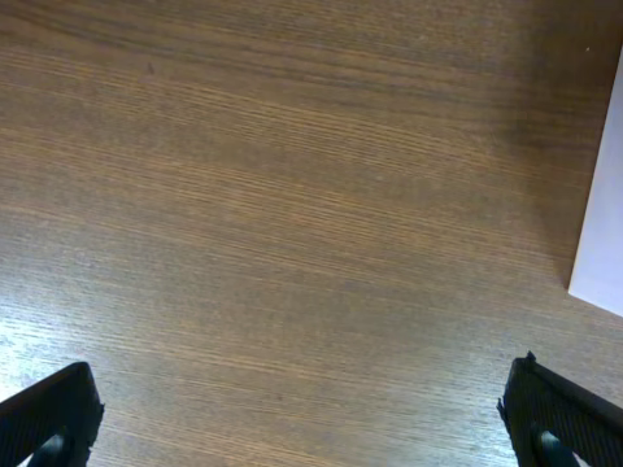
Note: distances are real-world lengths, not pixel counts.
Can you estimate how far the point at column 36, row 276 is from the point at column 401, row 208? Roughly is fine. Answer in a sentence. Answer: They're about 23 cm apart.
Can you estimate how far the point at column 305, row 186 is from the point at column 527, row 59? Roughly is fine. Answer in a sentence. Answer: They're about 15 cm apart.
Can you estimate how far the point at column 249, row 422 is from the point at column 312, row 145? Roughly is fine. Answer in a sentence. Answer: They're about 18 cm apart.
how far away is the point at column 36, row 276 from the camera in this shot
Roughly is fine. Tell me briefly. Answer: 26 cm.
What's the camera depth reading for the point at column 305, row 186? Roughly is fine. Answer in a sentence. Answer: It's roughly 26 cm from the lens.
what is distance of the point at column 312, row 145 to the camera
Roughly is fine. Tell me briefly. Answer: Roughly 25 cm from the viewpoint.
